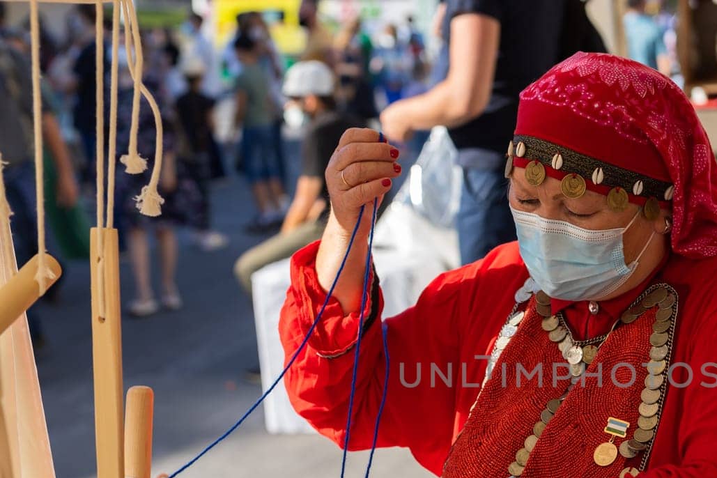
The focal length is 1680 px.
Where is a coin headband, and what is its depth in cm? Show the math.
Position in the image: (582, 173)
Opposite edges: (509, 150), (672, 197)
Apparent size = √((672 − 509)² + (197 − 150)²) = 170 px
True size ≈ 17.4 cm
Depth = focal length × true size ÷ apparent size = 1680 × 17.4 ÷ 170 = 172.0 cm
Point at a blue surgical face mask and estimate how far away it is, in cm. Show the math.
Position in the image: (573, 256)
Opposite edges: (518, 241), (633, 272)
Apparent size = √((633 − 518)² + (272 − 241)²) = 119 px
True size ≈ 12.3 cm
Depth = focal length × true size ÷ apparent size = 1680 × 12.3 ÷ 119 = 173.6 cm
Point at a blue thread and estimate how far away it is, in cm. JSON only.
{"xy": [356, 373], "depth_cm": 185.1}
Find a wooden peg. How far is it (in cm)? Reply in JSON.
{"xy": [137, 448], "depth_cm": 158.0}
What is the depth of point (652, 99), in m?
1.73
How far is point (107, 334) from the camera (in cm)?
140.2
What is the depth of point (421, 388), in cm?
192.8
